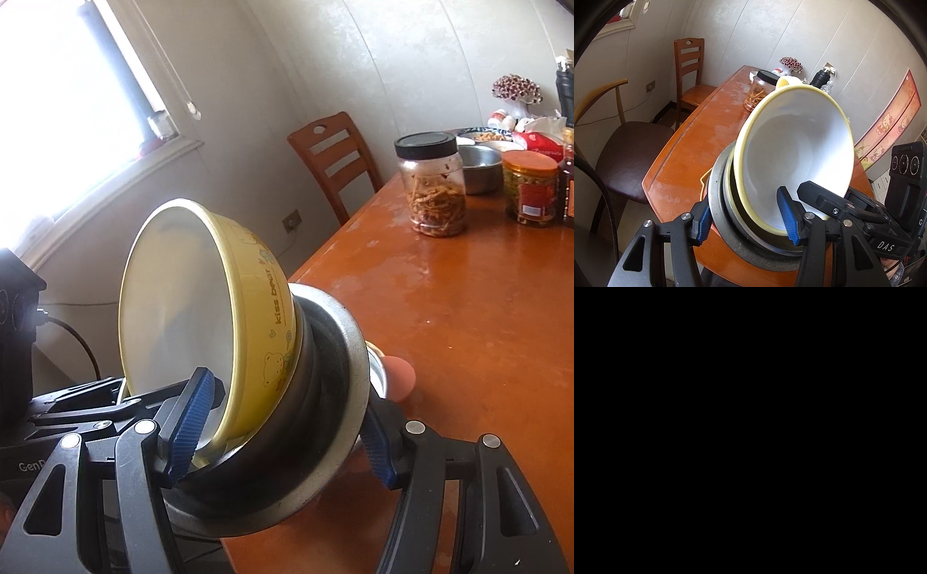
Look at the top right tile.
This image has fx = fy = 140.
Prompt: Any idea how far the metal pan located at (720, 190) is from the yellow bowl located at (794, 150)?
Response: 8 centimetres

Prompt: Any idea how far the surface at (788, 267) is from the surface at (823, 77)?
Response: 92 centimetres

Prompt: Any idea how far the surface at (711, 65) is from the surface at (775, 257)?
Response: 137 centimetres

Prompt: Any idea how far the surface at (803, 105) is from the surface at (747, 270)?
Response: 23 centimetres

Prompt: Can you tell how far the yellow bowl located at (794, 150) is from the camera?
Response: 13 centimetres.

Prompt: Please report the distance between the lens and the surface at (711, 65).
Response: Close to 103 centimetres.

